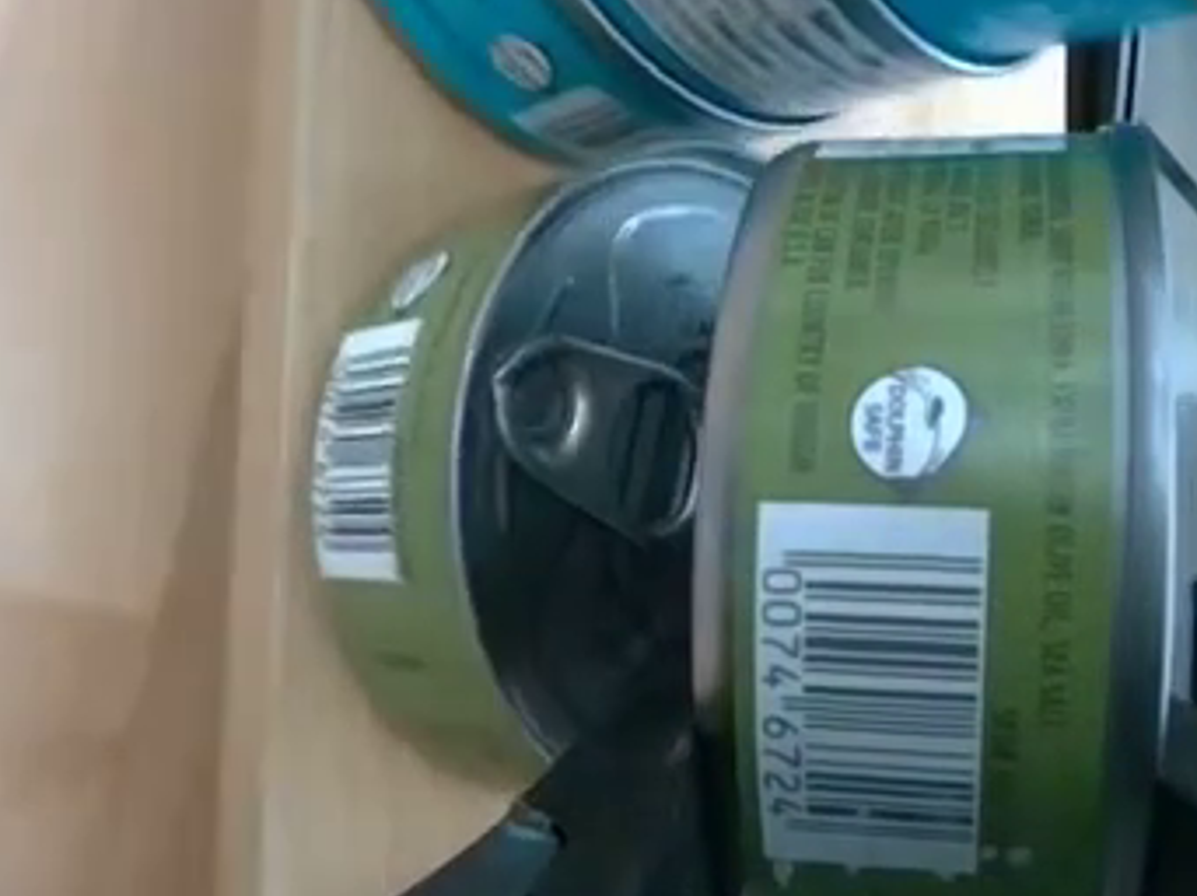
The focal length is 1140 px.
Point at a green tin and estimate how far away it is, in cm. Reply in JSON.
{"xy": [932, 533], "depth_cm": 8.2}
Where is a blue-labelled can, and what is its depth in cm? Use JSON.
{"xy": [519, 47], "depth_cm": 13.6}
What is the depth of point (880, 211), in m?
0.091
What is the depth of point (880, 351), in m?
0.085
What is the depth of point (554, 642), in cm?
12.3
